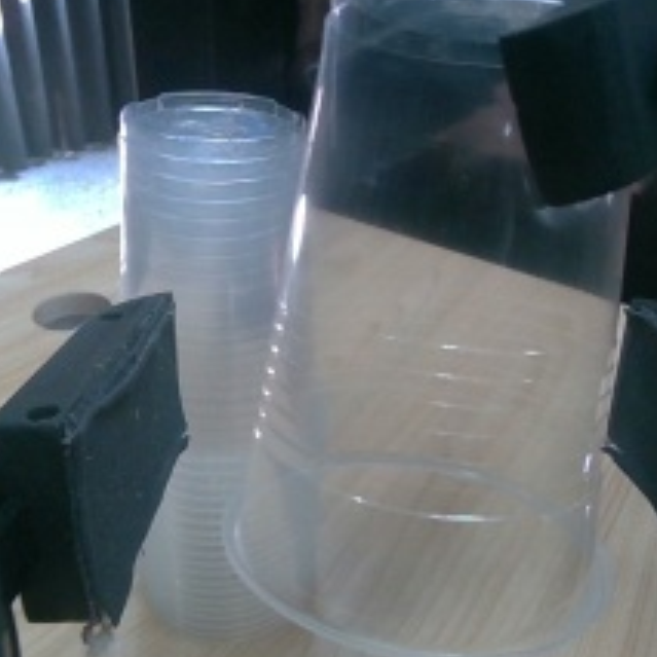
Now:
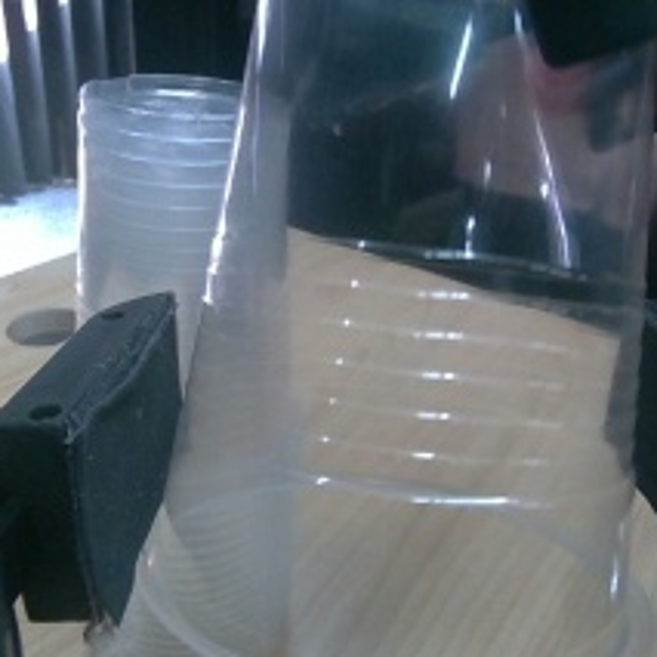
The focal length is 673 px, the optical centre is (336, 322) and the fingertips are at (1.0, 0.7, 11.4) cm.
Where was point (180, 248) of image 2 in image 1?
[214, 255]
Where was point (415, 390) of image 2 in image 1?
[424, 371]
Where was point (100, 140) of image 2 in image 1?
[140, 162]
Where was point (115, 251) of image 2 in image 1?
[154, 259]
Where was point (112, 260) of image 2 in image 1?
[151, 267]
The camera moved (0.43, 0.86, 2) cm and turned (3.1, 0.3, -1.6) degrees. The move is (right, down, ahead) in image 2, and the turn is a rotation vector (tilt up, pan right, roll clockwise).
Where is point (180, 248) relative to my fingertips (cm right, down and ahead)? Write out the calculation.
In image 1: (214, 255)
Lens distortion: small
With the camera's turn undone = (214, 255) rotated by (-3.1, -0.3, 1.6) degrees = (212, 288)
Parallax in y = 288 - 248 = 40 px
Pixels from centre = 288 - 322 = -34 px
Depth = (focal length * move down - pixels from centre * move ahead) / parallax = (673 * 0.86 - (-34) * 2) / 40 = (578.78 - (-68)) / 40 = 646.78 / 40 = 16.2 cm
Right of the camera = (x - centre x) * depth / focal length = (180 - 336) * 16.2 / 673 = -3.8 cm
Down from the camera = (y - centre y) * depth / focal length = (248 - 322) * 16.2 / 673 = -1.8 cm
From the fingertips = (right, down, depth) - fingertips = (-3.8, -1.8, 16.2) - (1.0, 0.7, 11.4) = (-4.8, -2.5, 4.8) cm
Between the fingers? no
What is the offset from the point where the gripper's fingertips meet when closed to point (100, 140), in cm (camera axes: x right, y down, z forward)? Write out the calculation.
In image 1: (140, 162)
Lens distortion: small
With the camera's turn undone = (140, 162) rotated by (-3.1, -0.3, 1.6) degrees = (142, 194)
Parallax in y = 194 - 140 = 54 px
Pixels from centre = 194 - 322 = -128 px
Depth = (focal length * move down - pixels from centre * move ahead) / parallax = (673 * 0.86 - (-128) * 2) / 54 = (578.78 - (-256)) / 54 = 834.78 / 54 = 15.5 cm
Right of the camera = (x - centre x) * depth / focal length = (100 - 336) * 15.5 / 673 = -5.4 cm
Down from the camera = (y - centre y) * depth / focal length = (140 - 322) * 15.5 / 673 = -4.2 cm
From the fingertips = (right, down, depth) - fingertips = (-5.4, -4.2, 15.5) - (1.0, 0.7, 11.4) = (-6.4, -4.9, 4.1) cm
Between the fingers? no
